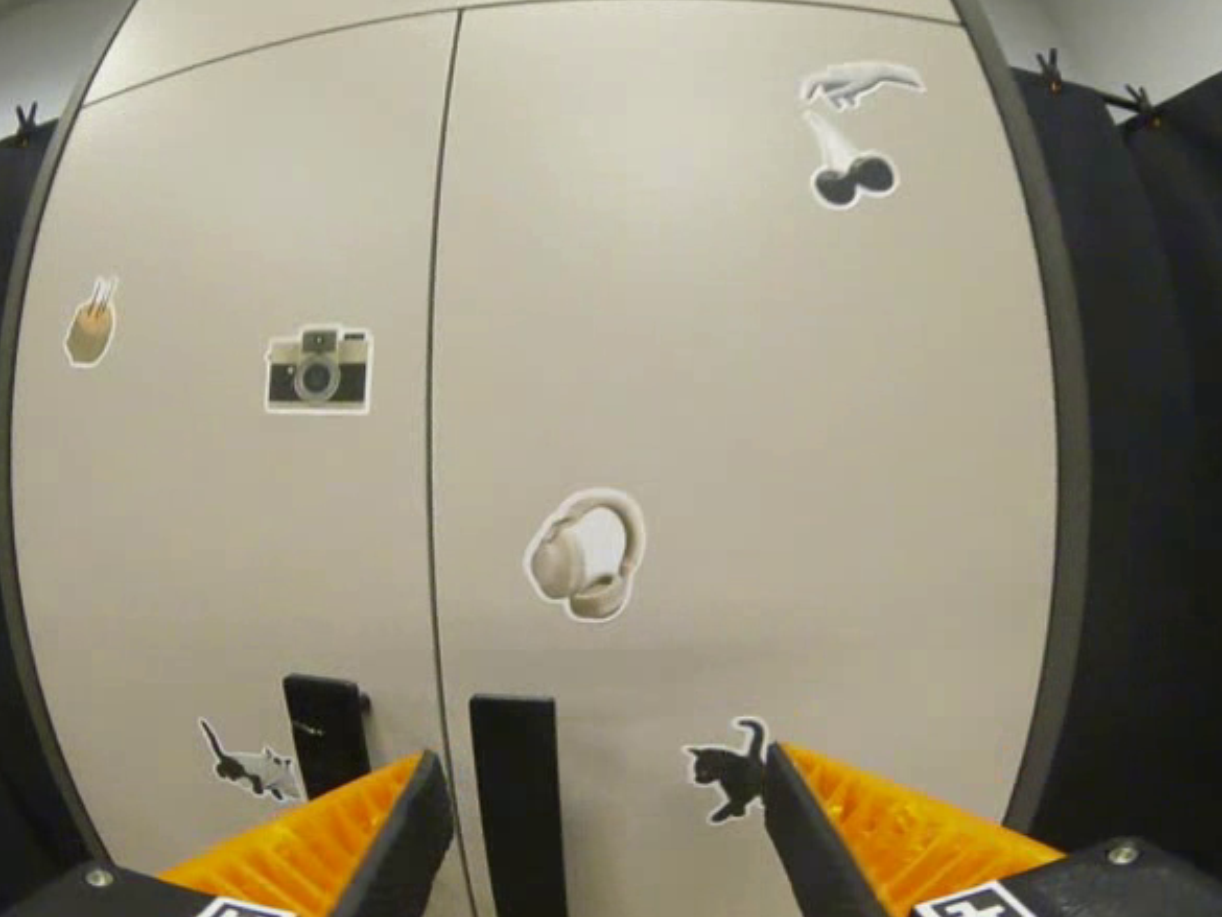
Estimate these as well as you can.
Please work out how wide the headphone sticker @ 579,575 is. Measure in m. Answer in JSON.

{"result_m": 0.040}

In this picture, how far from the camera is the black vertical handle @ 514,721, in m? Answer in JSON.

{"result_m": 0.226}

